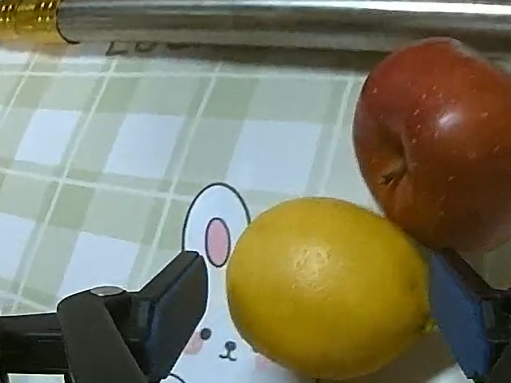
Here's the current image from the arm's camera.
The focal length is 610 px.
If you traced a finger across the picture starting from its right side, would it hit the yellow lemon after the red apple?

Yes

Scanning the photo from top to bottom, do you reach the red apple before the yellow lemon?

Yes

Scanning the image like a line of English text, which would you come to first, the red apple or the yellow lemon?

The yellow lemon

